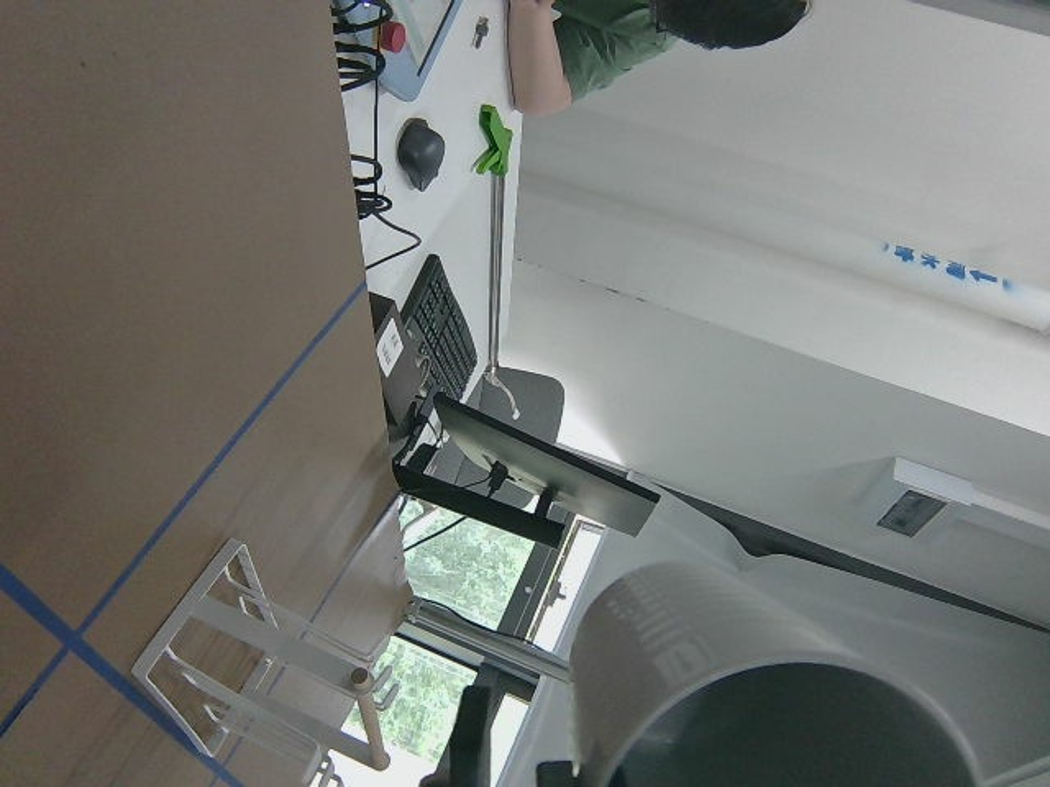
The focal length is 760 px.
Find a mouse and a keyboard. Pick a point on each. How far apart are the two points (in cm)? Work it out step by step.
Mouse: pixel (420, 146), depth ≈ 95.0 cm
Keyboard: pixel (432, 315), depth ≈ 122.2 cm
Gap in the image plane ≈ 18.2 cm
Depth gap = 122.2 − 95.0 = 27.2 cm
Distance = √(gap in the image plane² + depth gap²) = √(18.2² + 27.2²) = 32.7 cm
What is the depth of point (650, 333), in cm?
241.2
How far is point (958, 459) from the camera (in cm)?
231.4
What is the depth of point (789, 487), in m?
2.725
